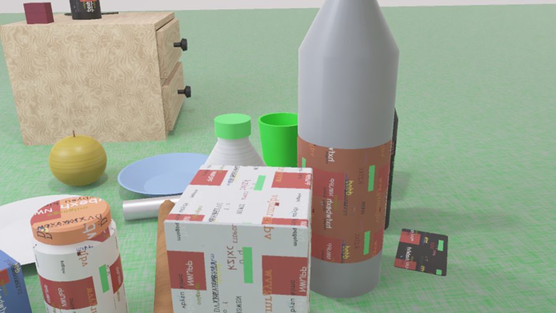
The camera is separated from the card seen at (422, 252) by 52.2 cm.
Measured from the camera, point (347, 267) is 43.7 cm away.
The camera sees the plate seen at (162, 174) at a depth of 72.9 cm.
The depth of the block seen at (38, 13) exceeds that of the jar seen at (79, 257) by 46.7 cm.
